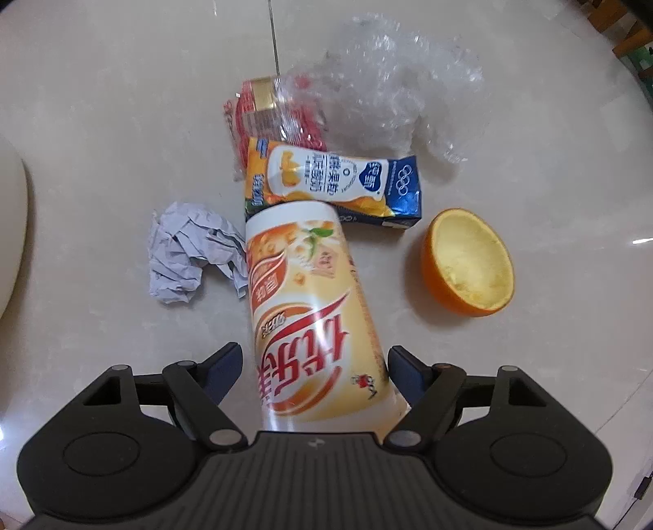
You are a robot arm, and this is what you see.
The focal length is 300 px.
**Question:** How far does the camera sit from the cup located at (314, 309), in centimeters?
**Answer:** roughly 11.4cm

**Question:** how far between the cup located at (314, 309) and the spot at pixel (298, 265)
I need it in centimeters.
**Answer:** roughly 2.0cm

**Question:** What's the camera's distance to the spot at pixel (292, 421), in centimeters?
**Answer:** roughly 10.0cm

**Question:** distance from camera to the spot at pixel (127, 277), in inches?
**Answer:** roughly 7.1in

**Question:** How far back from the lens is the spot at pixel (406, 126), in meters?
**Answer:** roughly 0.166m

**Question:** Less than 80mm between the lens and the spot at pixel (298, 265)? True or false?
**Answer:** false

